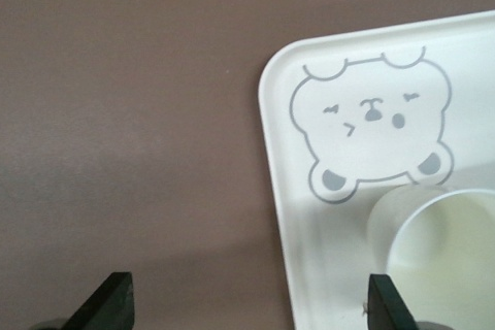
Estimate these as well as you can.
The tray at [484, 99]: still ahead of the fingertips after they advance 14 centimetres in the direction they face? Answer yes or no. no
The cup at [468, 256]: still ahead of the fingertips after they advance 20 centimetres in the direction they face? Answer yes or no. no
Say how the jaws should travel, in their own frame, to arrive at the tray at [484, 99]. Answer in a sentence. It's 6 inches to the right, 3 inches up and 4 inches forward.
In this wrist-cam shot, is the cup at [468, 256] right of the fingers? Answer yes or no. yes
